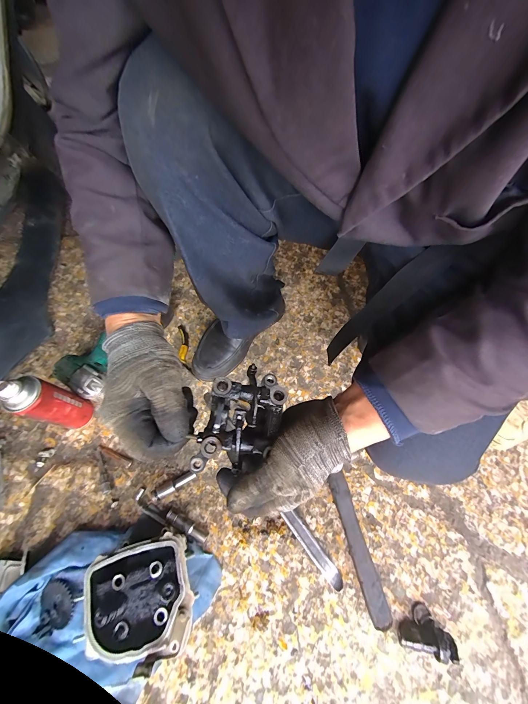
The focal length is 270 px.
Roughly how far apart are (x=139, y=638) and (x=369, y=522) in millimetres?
372

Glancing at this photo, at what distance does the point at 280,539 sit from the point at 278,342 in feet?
1.226

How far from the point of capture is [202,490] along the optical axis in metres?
0.479

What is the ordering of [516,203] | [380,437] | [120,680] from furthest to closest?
[120,680] > [380,437] > [516,203]

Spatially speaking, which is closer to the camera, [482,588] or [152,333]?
[152,333]

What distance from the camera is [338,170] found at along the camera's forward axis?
17.8 cm

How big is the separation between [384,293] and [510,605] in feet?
1.727

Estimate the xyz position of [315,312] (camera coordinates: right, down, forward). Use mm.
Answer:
(126, -97, 651)

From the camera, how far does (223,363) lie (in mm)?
545

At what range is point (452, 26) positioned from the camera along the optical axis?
0.364ft

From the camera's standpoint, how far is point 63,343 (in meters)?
0.610

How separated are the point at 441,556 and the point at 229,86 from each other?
645mm

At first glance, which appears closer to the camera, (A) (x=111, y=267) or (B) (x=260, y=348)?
(A) (x=111, y=267)

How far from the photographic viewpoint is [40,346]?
0.595 meters

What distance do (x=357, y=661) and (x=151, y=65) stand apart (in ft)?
2.298

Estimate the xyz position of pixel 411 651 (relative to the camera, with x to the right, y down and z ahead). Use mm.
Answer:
(216, 438, 390)

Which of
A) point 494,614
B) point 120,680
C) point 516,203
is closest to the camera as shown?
point 516,203

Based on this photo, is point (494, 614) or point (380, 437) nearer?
point (380, 437)

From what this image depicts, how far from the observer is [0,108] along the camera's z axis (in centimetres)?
43.2

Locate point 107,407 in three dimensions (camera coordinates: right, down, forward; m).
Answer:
(-0.126, 0.045, 0.215)

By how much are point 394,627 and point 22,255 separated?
107.1cm

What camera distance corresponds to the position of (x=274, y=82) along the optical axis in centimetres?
13.7

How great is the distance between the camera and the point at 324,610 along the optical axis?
16.09 inches
